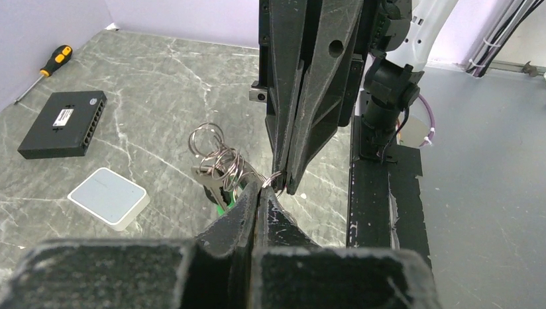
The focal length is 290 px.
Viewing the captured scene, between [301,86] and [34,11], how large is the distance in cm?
75.2

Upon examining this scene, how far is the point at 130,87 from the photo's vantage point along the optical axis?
0.64m

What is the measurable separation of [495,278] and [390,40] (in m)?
0.36

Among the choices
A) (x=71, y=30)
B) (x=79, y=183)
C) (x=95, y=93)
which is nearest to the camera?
(x=79, y=183)

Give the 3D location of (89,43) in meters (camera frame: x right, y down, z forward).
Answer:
(-0.486, -0.294, 0.751)

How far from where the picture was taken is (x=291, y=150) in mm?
150

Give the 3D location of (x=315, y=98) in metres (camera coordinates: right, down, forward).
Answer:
(0.022, -0.030, 0.151)

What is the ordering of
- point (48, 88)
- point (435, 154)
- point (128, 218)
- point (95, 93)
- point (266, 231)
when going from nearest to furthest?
1. point (266, 231)
2. point (128, 218)
3. point (435, 154)
4. point (95, 93)
5. point (48, 88)

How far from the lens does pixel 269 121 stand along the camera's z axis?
0.20 m

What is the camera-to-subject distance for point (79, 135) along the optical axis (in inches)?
19.97

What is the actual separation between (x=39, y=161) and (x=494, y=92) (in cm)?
96.1

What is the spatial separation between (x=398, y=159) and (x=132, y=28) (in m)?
0.82

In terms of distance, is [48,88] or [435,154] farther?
[48,88]

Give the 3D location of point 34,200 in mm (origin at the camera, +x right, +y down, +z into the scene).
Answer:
(-380, 73, 449)

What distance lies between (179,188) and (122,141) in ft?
0.54

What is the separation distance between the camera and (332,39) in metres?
0.15

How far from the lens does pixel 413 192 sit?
0.48m

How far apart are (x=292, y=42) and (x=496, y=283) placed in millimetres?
446

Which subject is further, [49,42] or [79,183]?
[49,42]

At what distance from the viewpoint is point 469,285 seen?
1.258 feet

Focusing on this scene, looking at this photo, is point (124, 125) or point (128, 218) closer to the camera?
point (128, 218)

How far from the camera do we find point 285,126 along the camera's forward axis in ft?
0.50

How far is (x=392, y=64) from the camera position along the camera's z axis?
0.46 meters
